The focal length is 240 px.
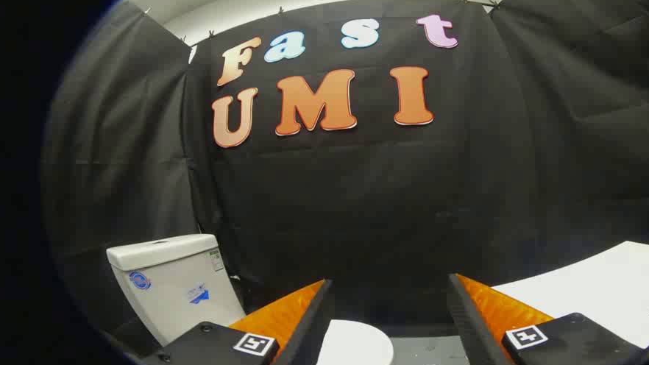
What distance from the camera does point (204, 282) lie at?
56.0 centimetres

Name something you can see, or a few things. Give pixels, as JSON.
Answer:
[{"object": "shut lid", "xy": [355, 360]}]

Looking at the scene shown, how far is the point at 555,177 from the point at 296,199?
123.4cm

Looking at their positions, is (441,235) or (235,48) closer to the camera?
(441,235)

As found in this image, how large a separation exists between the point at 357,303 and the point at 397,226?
1.609ft

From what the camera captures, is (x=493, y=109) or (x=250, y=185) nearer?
(x=493, y=109)

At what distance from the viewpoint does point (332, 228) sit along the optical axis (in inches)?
42.05

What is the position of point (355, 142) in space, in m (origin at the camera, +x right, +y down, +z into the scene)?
(0.134, -0.204, 1.053)

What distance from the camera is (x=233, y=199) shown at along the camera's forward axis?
126.1 centimetres

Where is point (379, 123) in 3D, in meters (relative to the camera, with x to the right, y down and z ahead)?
(0.234, -0.305, 1.027)

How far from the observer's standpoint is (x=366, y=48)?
3.471 ft

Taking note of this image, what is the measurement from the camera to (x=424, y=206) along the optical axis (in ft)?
3.13

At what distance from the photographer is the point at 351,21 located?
1.10 m

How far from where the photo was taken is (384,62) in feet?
3.37

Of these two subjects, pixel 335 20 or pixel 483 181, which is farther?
pixel 335 20

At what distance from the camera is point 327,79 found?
1.11 m

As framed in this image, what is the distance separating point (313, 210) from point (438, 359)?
90.1cm

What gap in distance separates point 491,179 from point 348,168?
2.103 feet
